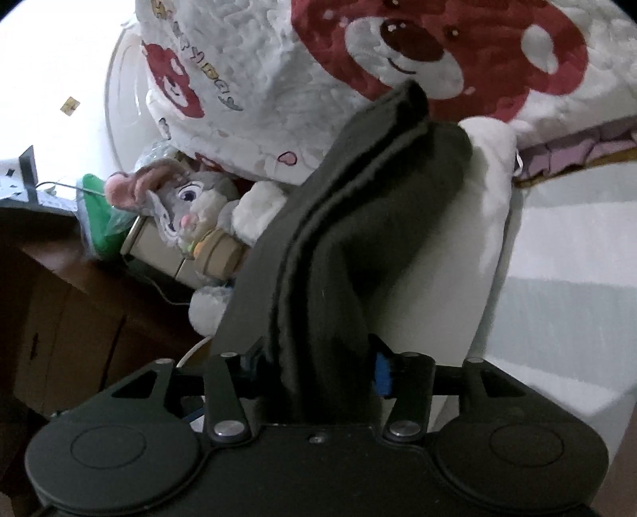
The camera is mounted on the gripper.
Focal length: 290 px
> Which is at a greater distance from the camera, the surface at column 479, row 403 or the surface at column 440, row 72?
The surface at column 440, row 72.
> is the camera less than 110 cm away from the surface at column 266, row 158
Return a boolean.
True
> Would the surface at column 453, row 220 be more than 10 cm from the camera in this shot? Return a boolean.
True
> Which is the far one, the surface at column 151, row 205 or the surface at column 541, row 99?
The surface at column 151, row 205.
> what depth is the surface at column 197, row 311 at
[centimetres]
51.0 cm.
